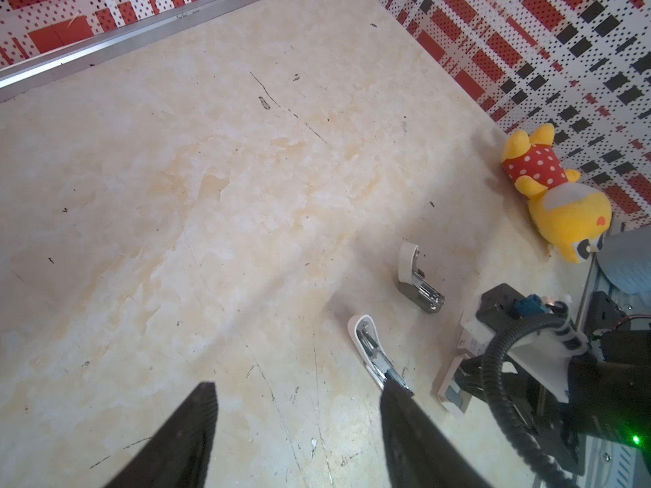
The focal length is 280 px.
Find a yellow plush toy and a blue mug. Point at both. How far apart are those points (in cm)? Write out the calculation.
Yellow plush toy: pixel (570, 209), depth ≈ 41.1 cm
Blue mug: pixel (621, 256), depth ≈ 46.9 cm
Difference in the image plane ≈ 16.2 cm
Depth difference = 46.9 - 41.1 = 5.8 cm
Total distance = √(difference in the image plane² + depth difference²) = √(16.2² + 5.8²) = 17.2 cm
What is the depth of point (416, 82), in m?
0.506
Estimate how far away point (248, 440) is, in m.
0.258
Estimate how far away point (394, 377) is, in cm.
30.3
